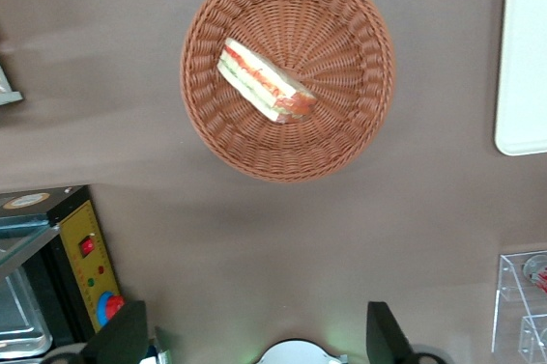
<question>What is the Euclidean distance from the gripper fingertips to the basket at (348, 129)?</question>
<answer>43.5 cm</answer>
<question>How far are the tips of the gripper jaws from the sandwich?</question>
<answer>35.2 cm</answer>
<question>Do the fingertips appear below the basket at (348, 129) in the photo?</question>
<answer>yes</answer>
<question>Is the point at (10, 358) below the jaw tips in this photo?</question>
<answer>yes</answer>
